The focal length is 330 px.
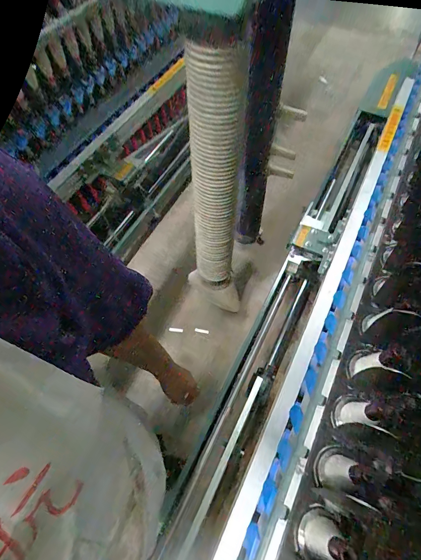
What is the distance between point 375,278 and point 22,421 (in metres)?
0.510

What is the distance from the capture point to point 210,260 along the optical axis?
1.052m

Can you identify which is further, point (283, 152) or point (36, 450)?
point (283, 152)

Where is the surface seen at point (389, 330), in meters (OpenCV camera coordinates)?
(0.247, 0.070, 0.455)

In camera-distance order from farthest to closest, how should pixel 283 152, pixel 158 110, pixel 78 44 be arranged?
pixel 158 110 > pixel 78 44 > pixel 283 152

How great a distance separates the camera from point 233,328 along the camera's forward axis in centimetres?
142.9

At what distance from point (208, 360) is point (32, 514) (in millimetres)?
1277

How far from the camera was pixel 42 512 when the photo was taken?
210 mm

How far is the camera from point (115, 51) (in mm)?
1455

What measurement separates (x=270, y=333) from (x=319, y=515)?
3.197ft

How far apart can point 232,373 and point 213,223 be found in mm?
733

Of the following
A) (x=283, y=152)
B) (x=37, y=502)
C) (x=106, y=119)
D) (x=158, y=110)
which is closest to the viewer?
(x=37, y=502)

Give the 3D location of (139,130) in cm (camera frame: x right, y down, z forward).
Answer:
(-41.6, -87.2, 192.5)

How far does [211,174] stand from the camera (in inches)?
32.25

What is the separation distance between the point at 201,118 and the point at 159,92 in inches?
52.52

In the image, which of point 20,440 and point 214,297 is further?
point 214,297

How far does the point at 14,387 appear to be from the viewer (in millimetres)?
184

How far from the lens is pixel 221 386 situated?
4.647 feet

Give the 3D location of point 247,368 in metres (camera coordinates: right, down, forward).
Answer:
(0.155, 0.372, 1.378)

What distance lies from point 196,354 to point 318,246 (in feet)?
2.318

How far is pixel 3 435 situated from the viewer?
18.1 centimetres

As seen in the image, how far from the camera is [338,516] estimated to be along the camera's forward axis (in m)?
0.375

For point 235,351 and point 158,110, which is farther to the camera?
point 158,110
